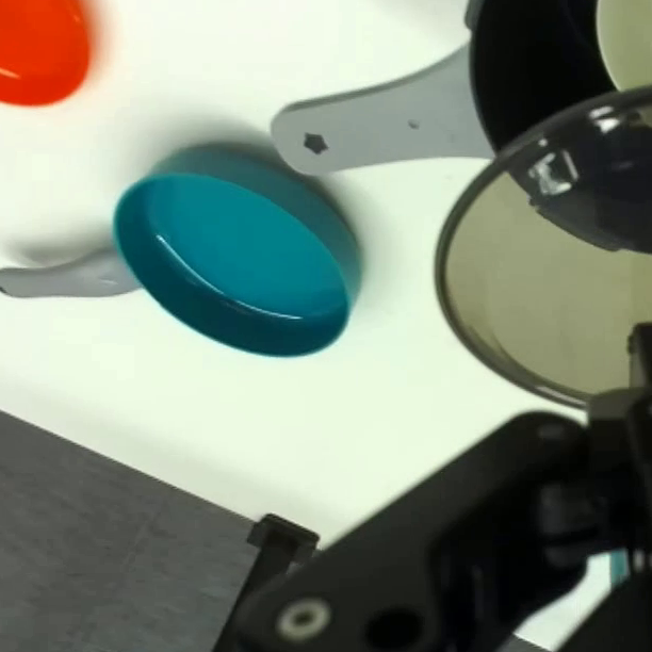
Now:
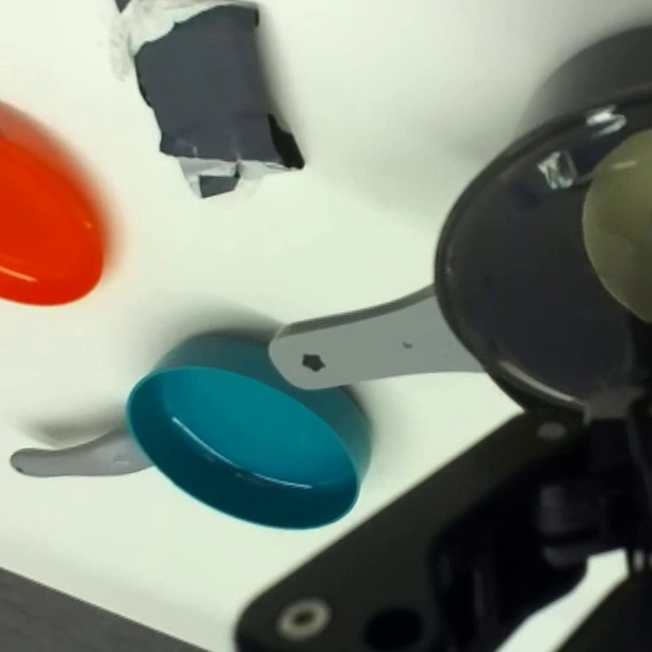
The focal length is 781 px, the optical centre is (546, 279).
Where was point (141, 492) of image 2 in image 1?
[125, 318]
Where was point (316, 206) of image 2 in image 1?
[317, 1]
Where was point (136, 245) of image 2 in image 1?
[126, 45]
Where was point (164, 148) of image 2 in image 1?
out of view
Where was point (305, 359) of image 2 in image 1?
[306, 139]
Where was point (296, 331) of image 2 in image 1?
[297, 108]
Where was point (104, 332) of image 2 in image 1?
[89, 142]
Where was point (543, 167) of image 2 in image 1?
moved
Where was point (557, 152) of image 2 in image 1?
moved
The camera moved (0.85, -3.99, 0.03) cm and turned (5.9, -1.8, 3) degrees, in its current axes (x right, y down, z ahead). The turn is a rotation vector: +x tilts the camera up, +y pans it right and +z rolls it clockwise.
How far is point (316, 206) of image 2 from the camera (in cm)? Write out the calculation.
Same point in image 1: (317, 1)
Lens distortion: small
With the camera's turn undone = (317, 1) rotated by (-5.9, 1.8, -3) degrees = (338, 102)
Shift in y = 102 - 206 = -104 px
Pixels from centre = 102 - 279 = -177 px
Depth = (focal length * move down - pixels from centre * move ahead) / shift = (781 * (-3.99) - (-177) * 0.03) / (-104) = (-3116.19 - (-5.31)) / (-104) = -3110.88 / (-104) = 29.9 cm
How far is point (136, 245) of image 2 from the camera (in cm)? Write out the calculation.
Same point in image 1: (126, 45)
Lens distortion: small
With the camera's turn undone = (126, 45) rotated by (-5.9, 1.8, -3) degrees = (157, 154)
Shift in y = 154 - 245 = -91 px
Pixels from centre = 154 - 279 = -125 px
Depth = (focal length * move down - pixels from centre * move ahead) / shift = (781 * (-3.99) - (-125) * 0.03) / (-91) = (-3116.19 - (-3.75)) / (-91) = -3112.44 / (-91) = 34.2 cm
